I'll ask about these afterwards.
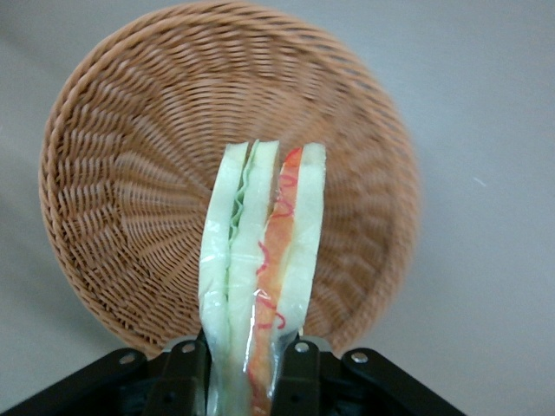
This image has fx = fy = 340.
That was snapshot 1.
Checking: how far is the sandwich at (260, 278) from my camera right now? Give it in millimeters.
Looking through the camera, the sandwich at (260, 278) is about 127 millimetres away.
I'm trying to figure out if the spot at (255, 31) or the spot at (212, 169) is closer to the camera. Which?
Out of the spot at (255, 31) and the spot at (212, 169), closest to the camera is the spot at (255, 31).
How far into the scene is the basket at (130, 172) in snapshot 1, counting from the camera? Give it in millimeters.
From where the picture was taken, the basket at (130, 172) in snapshot 1 is about 300 millimetres away.
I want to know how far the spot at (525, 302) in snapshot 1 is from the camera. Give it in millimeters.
The spot at (525, 302) in snapshot 1 appears at a camera distance of 303 millimetres.
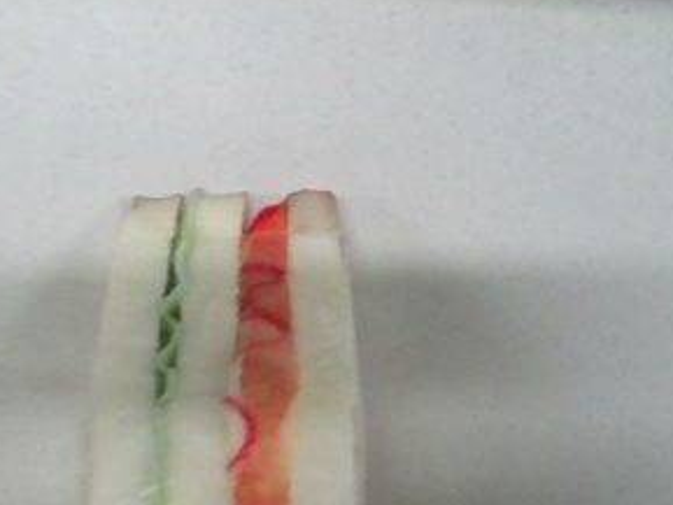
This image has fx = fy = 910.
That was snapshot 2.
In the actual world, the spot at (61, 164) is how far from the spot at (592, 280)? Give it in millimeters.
The Euclidean distance from the spot at (61, 164) to the spot at (592, 280) measures 128 millimetres.
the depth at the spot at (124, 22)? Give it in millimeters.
In camera coordinates, the spot at (124, 22) has a depth of 201 millimetres.
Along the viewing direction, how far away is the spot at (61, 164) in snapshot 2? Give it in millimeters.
Looking through the camera, the spot at (61, 164) in snapshot 2 is about 202 millimetres away.
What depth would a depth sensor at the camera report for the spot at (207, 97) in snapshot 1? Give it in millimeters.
The distance between the lens and the spot at (207, 97) in snapshot 1 is 275 millimetres.
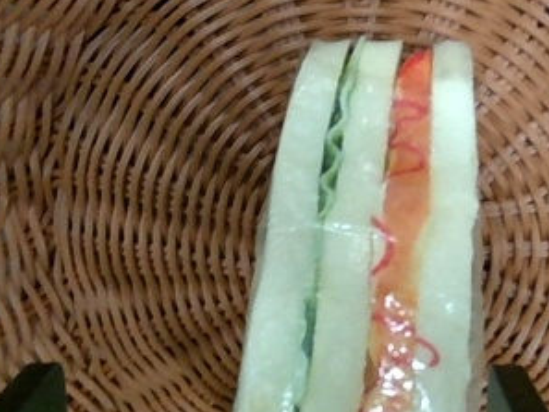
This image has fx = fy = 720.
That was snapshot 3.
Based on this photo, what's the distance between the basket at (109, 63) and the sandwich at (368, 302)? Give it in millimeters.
A straight line from the basket at (109, 63) to the sandwich at (368, 302) would be 123 millimetres long.
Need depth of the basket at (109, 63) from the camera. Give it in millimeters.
The estimated depth of the basket at (109, 63) from the camera is 234 millimetres.
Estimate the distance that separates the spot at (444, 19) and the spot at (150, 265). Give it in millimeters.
The actual distance between the spot at (444, 19) and the spot at (150, 265) is close to 126 millimetres.
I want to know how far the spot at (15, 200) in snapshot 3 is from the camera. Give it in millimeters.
The distance between the lens and the spot at (15, 200) in snapshot 3 is 245 millimetres.
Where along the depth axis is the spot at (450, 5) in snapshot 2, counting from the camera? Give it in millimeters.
The range from the camera to the spot at (450, 5) in snapshot 2 is 212 millimetres.
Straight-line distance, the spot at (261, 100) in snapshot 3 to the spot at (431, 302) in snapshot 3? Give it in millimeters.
A straight line from the spot at (261, 100) in snapshot 3 to the spot at (431, 302) in snapshot 3 would be 94 millimetres long.
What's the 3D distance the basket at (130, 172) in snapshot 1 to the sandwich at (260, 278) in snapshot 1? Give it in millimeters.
The basket at (130, 172) in snapshot 1 and the sandwich at (260, 278) in snapshot 1 sit about 223 millimetres from each other.
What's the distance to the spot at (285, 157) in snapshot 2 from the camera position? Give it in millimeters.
The spot at (285, 157) in snapshot 2 is at a depth of 210 millimetres.
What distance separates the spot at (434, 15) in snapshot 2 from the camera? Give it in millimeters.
In camera coordinates, the spot at (434, 15) in snapshot 2 has a depth of 212 millimetres.
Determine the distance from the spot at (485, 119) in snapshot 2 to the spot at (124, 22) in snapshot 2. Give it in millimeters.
The distance from the spot at (485, 119) in snapshot 2 to the spot at (124, 22) in snapshot 2 is 85 millimetres.
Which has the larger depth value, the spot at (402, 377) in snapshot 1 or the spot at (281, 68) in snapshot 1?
Of the spot at (402, 377) in snapshot 1 and the spot at (281, 68) in snapshot 1, the camera is farther from the spot at (281, 68) in snapshot 1.
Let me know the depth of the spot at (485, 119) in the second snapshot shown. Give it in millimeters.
The z-distance from the camera to the spot at (485, 119) in the second snapshot shown is 216 millimetres.
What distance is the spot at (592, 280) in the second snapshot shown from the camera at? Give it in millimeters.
Along the camera's viewing axis, the spot at (592, 280) in the second snapshot shown is 225 millimetres out.
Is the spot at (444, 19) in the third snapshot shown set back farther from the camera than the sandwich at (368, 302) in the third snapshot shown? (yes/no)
Yes.
